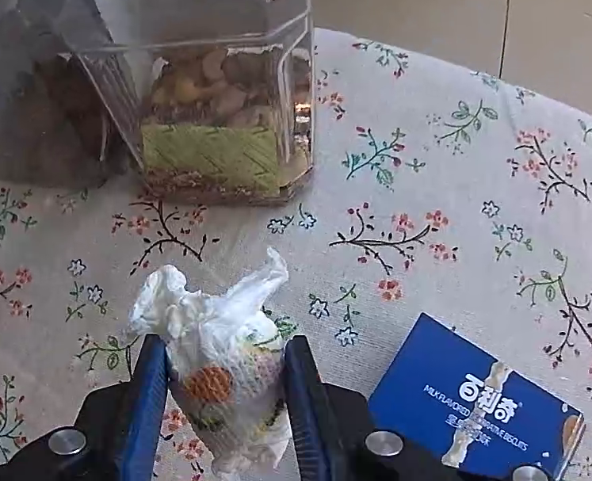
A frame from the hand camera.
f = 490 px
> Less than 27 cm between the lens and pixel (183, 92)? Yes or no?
Yes.
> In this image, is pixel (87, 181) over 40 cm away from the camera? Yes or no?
No.
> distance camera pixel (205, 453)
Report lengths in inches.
Approximately 8 in.
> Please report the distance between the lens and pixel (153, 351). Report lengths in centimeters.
Close to 11 cm.
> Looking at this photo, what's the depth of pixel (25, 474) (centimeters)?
6 cm from the camera.
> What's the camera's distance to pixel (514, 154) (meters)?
It's roughly 0.25 m from the lens.
